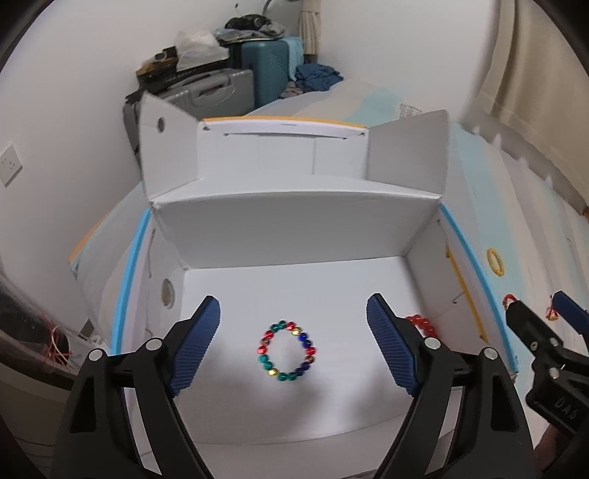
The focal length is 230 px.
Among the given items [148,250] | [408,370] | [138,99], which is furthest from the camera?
[138,99]

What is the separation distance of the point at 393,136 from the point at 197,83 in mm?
593

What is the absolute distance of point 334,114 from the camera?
0.700 meters

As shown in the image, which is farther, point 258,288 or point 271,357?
point 258,288

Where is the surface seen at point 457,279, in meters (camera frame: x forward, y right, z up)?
(0.210, 0.191, -0.044)

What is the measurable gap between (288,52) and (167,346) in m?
1.111

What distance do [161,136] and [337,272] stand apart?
0.935 feet

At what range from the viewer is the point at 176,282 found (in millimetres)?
248

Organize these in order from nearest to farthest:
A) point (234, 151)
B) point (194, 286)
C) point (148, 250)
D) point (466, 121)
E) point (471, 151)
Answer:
point (148, 250) → point (194, 286) → point (234, 151) → point (471, 151) → point (466, 121)

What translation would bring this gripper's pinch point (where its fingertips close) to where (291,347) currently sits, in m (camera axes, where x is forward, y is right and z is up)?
(0.102, -0.002, -0.083)

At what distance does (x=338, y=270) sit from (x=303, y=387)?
0.523 ft

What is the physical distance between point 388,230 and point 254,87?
820 millimetres

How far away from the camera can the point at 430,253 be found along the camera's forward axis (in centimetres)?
26.5

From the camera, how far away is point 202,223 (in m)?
0.222

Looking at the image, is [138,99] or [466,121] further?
[466,121]

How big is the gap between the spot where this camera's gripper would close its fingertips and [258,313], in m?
0.141

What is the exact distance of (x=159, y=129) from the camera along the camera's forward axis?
20.7 centimetres

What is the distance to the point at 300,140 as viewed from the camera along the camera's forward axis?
0.405 m

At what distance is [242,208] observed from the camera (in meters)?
0.216

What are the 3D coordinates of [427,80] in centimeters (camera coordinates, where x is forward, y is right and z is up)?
(75.3, 66.6, 80.0)

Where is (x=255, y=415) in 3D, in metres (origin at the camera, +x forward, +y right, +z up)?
(0.182, -0.039, -0.181)

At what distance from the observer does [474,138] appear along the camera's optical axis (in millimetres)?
738

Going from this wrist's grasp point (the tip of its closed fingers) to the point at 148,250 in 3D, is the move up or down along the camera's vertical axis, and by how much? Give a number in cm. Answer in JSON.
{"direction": "up", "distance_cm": 2.6}

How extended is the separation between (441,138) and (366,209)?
15.0cm

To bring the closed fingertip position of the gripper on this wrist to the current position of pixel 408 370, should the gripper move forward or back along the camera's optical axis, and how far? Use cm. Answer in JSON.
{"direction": "back", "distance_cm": 6.7}

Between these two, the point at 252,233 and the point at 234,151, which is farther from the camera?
the point at 234,151

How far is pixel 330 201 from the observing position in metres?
0.225
